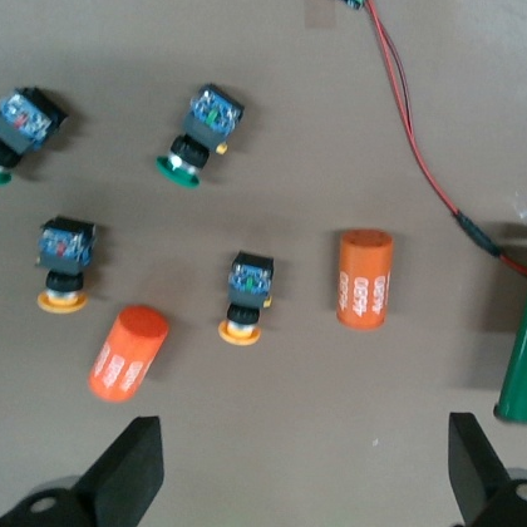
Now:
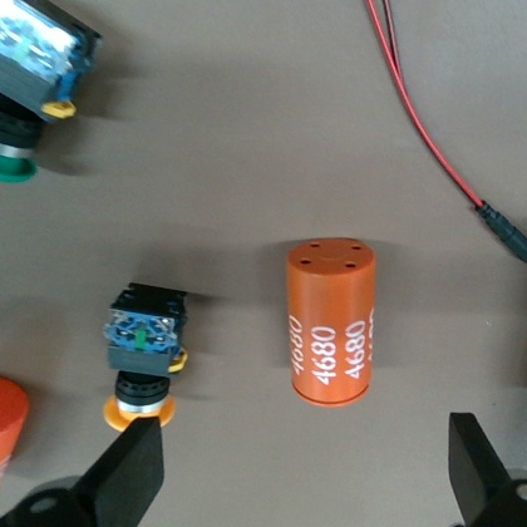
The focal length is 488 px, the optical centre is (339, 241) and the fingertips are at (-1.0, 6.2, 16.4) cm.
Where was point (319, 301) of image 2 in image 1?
[359, 263]
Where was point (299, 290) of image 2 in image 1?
[348, 256]
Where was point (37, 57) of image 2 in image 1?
[217, 121]
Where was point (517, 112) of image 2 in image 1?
[480, 159]
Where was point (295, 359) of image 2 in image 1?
[342, 299]
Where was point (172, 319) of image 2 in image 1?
[268, 272]
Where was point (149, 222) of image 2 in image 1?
[257, 214]
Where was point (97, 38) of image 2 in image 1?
[243, 109]
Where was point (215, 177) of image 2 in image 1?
[299, 188]
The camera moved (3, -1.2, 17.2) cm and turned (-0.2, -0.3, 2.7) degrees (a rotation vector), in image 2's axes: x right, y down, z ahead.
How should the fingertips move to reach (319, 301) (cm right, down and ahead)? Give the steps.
In image 1: (359, 263)
Lens distortion: small
Corrected for the turn = (359, 263) rotated by (0.2, 0.3, -2.7) degrees = (363, 260)
Disparity in x = 363 - 319 = 44 px
Pixels from centre = 363 - 339 = 24 px
Depth = (focal length * move right - pixels from centre * move ahead) / disparity = (488 * 3 - 24 * 17.2) / 44 = (1464 - 412.8) / 44 = 1051.2 / 44 = 23.9 cm
Right of the camera = (x - centre x) * depth / focal length = (319 - 339) * 23.9 / 488 = -1.0 cm
Down from the camera = (y - centre y) * depth / focal length = (301 - 241) * 23.9 / 488 = 2.9 cm
Offset = (right, down, depth) - fingertips = (-1.0, 2.9, 23.9) - (-1.0, 6.2, 16.4) = (0.0, -3.3, 7.5) cm
Between the fingers? no
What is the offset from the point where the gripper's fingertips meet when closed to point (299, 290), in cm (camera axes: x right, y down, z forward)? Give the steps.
In image 1: (348, 256)
Lens distortion: small
Corrected for the turn = (348, 256) rotated by (0.2, 0.3, -2.7) degrees = (351, 254)
Disparity in x = 351 - 299 = 52 px
Pixels from centre = 351 - 339 = 12 px
Depth = (focal length * move right - pixels from centre * move ahead) / disparity = (488 * 3 - 12 * 17.2) / 52 = (1464 - 206.4) / 52 = 1257.6 / 52 = 24.2 cm
Right of the camera = (x - centre x) * depth / focal length = (299 - 339) * 24.2 / 488 = -2.0 cm
Down from the camera = (y - centre y) * depth / focal length = (290 - 241) * 24.2 / 488 = 2.4 cm
Offset = (right, down, depth) - fingertips = (-2.0, 2.4, 24.2) - (-1.0, 6.2, 16.4) = (-1.0, -3.8, 7.8) cm
Between the fingers? no
